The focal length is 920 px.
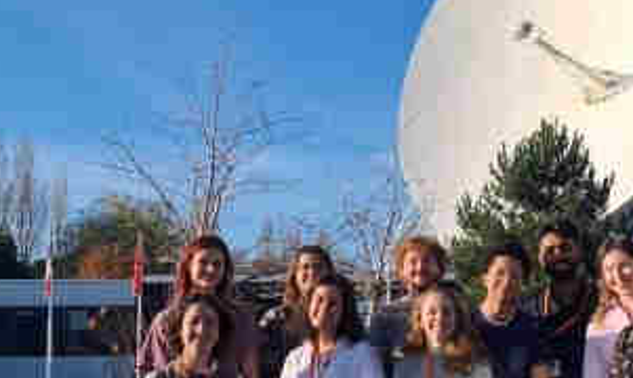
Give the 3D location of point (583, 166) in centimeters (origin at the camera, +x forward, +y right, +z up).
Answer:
(1795, 534, 47)

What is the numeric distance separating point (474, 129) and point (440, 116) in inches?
40.6

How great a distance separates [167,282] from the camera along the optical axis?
97.6ft

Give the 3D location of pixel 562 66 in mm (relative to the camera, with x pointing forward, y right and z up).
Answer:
(20834, 5644, 2839)

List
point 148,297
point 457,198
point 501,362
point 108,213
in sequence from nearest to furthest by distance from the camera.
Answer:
1. point 501,362
2. point 457,198
3. point 148,297
4. point 108,213

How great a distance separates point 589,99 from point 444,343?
17.7 metres

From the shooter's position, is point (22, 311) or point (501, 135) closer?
point (501, 135)

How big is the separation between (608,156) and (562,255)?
15229 mm

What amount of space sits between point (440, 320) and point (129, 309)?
28.1m

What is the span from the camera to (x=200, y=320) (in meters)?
3.75

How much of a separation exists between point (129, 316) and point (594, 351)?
90.2ft

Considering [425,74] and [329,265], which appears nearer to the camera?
[329,265]

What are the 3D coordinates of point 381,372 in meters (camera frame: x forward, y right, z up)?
(3.83, 0.27, -0.78)

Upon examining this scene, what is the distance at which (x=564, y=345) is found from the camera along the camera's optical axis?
4301 mm

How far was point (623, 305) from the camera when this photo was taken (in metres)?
4.25

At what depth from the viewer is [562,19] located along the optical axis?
21176 millimetres

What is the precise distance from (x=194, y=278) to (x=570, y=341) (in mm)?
1829

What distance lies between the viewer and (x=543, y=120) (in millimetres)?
19210

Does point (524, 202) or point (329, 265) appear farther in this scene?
point (524, 202)

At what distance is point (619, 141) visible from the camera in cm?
1881

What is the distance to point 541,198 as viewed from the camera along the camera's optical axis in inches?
701

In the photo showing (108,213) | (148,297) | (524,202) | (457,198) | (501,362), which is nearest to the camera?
(501,362)

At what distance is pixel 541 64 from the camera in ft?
70.4
